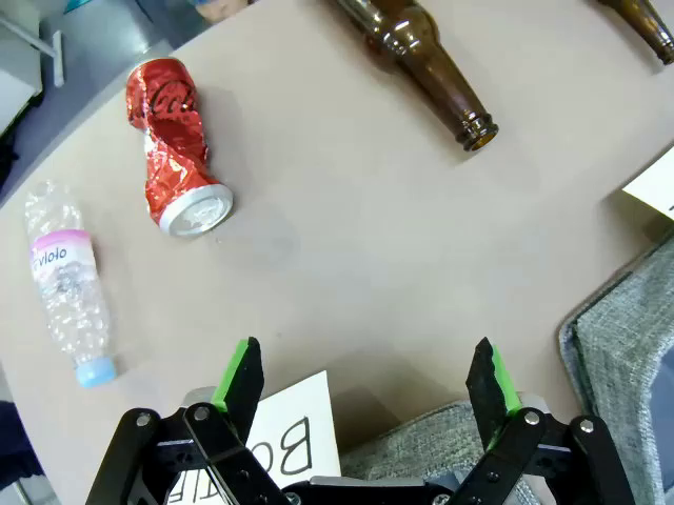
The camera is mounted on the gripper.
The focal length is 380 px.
Under 0.2 metres from the camera, point <279, 177>?

Nope.

Estimate depth: the brown bottle at <427, 63>. Report lengths in metres.

Roughly 0.210 metres.

Give the depth of the red can at <174, 142> relative to the camera. Report lengths in metres.

Roughly 0.225 metres.

